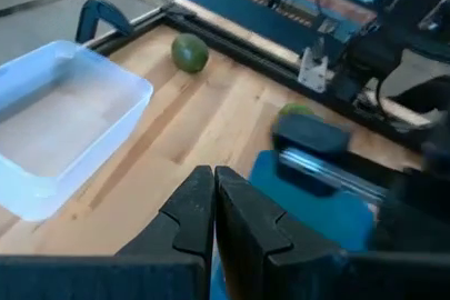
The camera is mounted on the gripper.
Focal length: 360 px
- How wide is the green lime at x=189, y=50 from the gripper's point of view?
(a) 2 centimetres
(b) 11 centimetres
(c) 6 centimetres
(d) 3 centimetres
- c
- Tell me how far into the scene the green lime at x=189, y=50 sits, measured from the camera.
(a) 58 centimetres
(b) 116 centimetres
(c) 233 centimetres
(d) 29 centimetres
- a
